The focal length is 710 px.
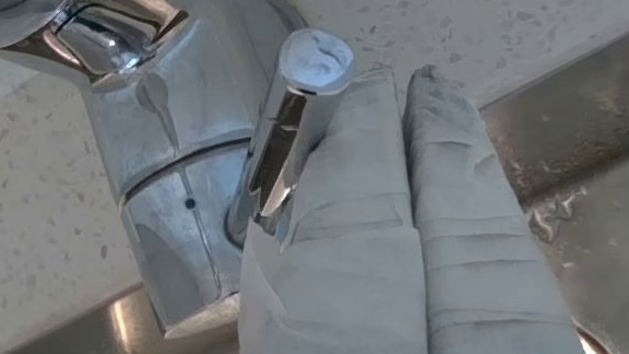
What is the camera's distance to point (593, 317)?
0.414 meters

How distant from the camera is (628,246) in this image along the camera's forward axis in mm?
411

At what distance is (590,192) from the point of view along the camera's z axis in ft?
1.381

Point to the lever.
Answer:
(294, 131)

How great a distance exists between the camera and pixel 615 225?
416 mm
